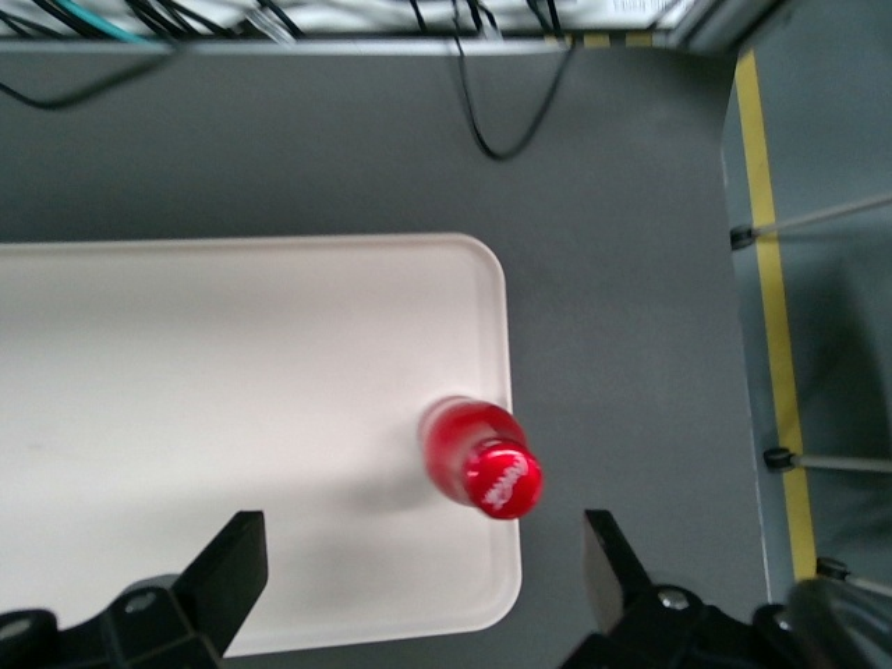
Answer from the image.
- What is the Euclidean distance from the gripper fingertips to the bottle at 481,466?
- Approximately 8.3 cm
